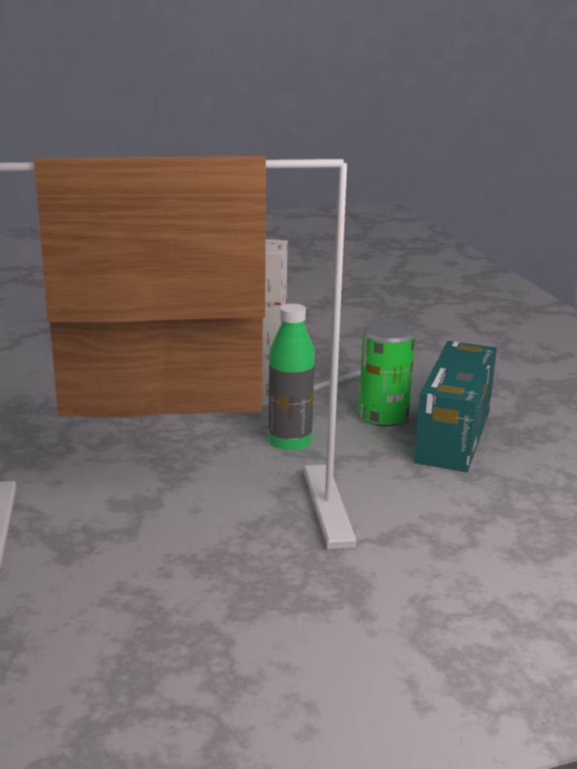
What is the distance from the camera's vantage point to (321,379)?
1.423m

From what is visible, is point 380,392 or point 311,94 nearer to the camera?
point 380,392

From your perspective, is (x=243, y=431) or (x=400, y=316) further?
(x=400, y=316)

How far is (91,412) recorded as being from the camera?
1032 millimetres

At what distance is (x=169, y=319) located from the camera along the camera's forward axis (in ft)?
3.214

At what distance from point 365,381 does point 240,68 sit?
2480 millimetres

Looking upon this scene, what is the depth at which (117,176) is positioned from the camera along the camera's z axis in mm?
918

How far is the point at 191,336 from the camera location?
101.1cm

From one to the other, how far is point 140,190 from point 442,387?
0.446m

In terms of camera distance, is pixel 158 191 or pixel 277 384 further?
pixel 277 384

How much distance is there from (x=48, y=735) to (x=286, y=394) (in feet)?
1.706

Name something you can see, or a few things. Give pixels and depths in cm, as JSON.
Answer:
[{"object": "bottle", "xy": [291, 381], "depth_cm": 119.2}]

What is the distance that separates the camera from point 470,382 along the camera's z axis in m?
1.196

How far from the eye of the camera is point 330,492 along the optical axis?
109.5 centimetres

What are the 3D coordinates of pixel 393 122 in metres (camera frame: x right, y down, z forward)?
(0.377, -0.945, 3.620)

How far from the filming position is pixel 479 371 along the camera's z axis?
4.024ft

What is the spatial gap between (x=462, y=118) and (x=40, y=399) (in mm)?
2674

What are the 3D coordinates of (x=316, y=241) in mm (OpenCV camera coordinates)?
(57, -291, 2043)
